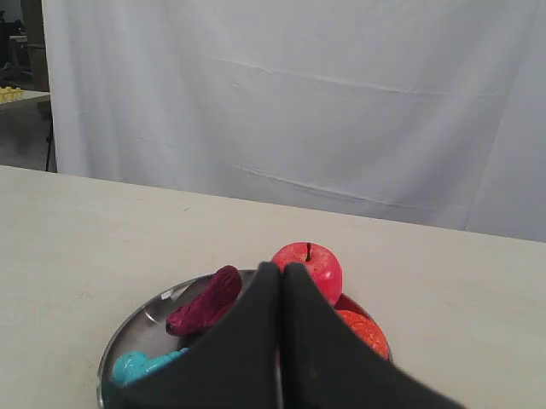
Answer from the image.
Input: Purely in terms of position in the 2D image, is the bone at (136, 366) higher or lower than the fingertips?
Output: lower
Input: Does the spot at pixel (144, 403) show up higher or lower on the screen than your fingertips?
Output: lower
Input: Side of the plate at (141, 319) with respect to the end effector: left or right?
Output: left
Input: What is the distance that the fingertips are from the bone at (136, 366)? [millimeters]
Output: 287
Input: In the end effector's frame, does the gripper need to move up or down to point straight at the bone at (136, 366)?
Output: down
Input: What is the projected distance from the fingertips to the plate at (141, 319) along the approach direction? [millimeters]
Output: 262
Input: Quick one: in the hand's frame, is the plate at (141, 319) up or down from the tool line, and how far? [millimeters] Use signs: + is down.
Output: 207
